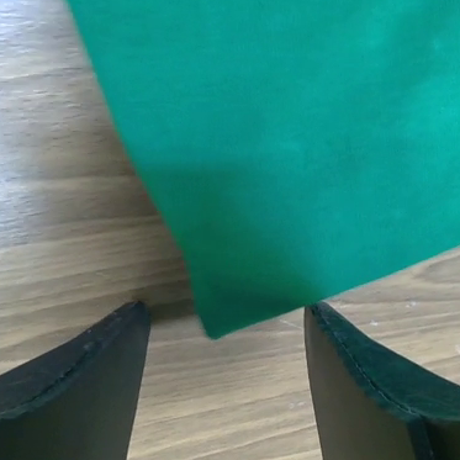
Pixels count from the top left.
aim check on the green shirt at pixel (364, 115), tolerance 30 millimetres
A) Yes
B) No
B) No
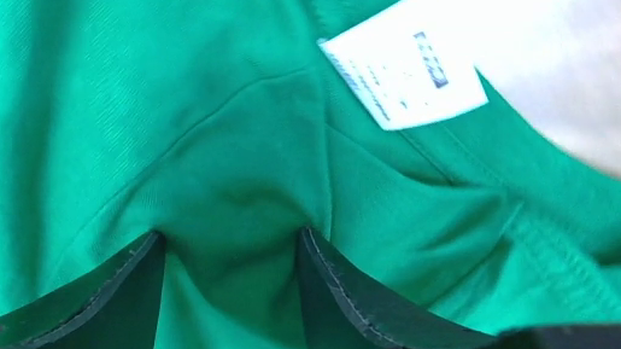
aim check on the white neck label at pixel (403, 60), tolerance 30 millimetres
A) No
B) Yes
A) No
